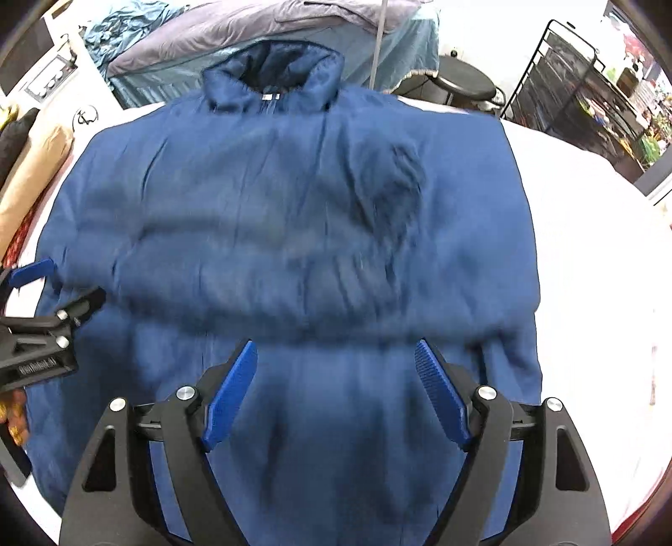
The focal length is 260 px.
For this image, is the camera closer to the black stool at (462, 84) or not, when compared with point (500, 134)?
Answer: no
Now find how far point (182, 131) is from the black stool at (462, 84). I need it in centimeters.
Answer: about 97.3 cm
30 cm: is point (301, 254) farther than that from the camera?
Answer: no
Find the distance between point (341, 371) and point (301, 254). I need it in centimeters.
Answer: about 8.5 cm
I need to know which is nearer the camera, point (182, 131) or point (341, 371).
Answer: point (341, 371)
camera to point (169, 377) distance pls
I need it in centimeters.
Answer: about 16.0 cm
